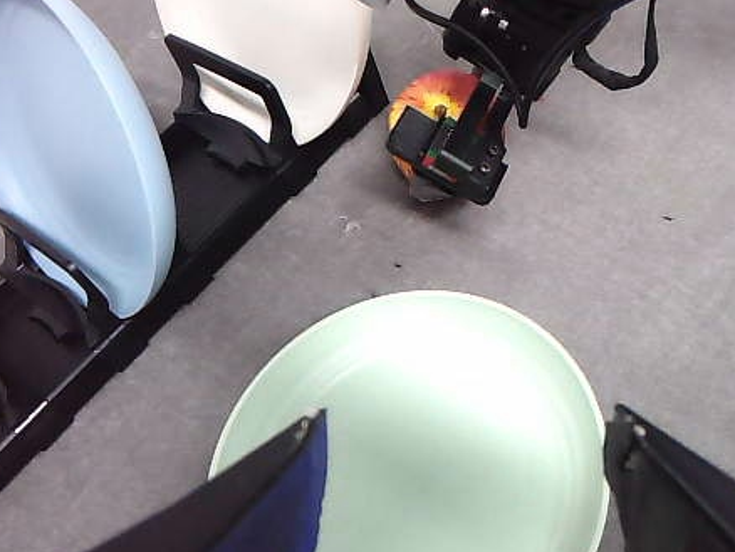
* **the plate near (59,126) offset from gripper (L/R) (millimeters; count right as positive):** -240
* **the rack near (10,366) sideways distance from gripper (millimeters; count right as positive):** -276
